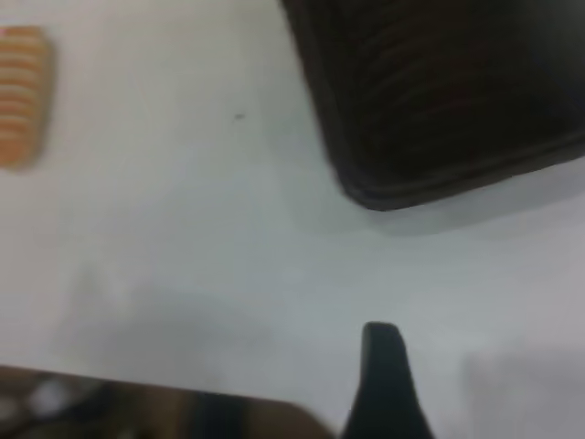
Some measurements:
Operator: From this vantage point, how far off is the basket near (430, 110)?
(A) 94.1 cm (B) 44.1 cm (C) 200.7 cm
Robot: (B)
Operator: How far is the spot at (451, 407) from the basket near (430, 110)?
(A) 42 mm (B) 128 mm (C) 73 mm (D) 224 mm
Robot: (D)
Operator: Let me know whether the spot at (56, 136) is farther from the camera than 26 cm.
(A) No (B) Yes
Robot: (B)
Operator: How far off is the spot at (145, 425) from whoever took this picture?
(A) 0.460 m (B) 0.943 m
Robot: (A)
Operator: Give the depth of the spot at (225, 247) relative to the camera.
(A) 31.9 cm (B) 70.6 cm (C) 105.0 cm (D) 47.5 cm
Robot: (D)
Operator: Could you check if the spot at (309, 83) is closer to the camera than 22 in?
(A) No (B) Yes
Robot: (B)
